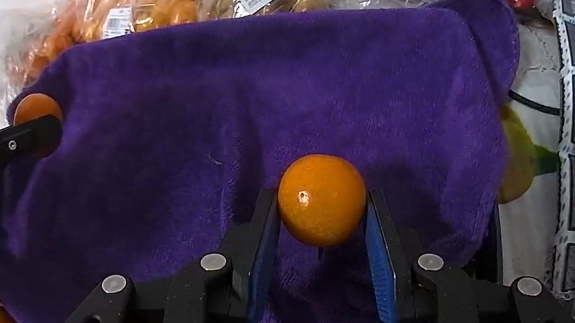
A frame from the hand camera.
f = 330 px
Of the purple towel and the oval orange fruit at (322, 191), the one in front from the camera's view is the oval orange fruit.
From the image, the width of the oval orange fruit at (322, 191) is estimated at 1.2 inches.
